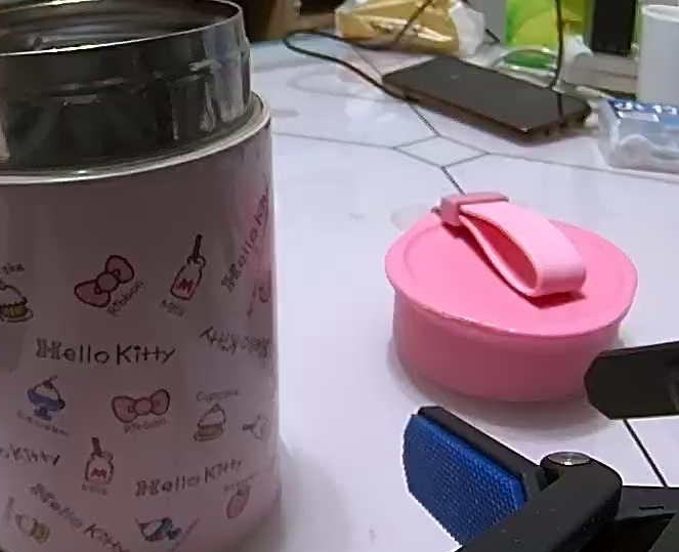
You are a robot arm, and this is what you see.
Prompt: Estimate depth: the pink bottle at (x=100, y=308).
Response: 14.0cm

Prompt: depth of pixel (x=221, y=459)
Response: 17.2cm

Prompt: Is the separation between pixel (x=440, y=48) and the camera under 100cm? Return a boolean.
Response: true

